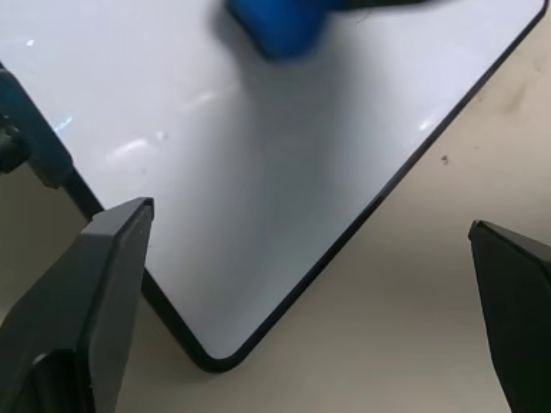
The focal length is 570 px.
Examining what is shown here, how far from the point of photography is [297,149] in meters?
0.198

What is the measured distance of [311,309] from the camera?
212mm

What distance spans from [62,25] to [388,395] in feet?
0.520

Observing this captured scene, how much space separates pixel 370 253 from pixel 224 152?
8.3cm

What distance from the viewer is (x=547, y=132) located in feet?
0.906

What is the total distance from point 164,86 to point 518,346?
110 mm

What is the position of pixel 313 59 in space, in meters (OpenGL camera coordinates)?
(0.013, 0.052, -0.201)

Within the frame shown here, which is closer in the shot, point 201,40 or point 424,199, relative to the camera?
point 201,40

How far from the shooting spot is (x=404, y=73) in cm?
23.6

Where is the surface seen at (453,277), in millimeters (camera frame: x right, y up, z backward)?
(72, -29, -231)

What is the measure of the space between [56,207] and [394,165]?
0.134m

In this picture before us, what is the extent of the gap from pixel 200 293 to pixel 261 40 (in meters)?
0.082

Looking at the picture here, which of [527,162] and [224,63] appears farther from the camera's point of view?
[527,162]

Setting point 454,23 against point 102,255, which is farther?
point 454,23

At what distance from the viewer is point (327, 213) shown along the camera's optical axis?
0.211 m

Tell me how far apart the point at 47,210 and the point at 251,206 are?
73 mm

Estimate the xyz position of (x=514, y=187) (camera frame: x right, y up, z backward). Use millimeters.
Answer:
(108, 8, -258)

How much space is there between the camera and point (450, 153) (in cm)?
26.1

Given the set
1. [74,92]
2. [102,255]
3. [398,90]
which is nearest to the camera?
[102,255]

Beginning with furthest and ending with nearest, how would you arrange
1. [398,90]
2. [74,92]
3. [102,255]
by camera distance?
[398,90]
[74,92]
[102,255]

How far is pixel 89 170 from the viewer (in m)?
0.144

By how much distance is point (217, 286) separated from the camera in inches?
7.01

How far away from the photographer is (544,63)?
0.974ft
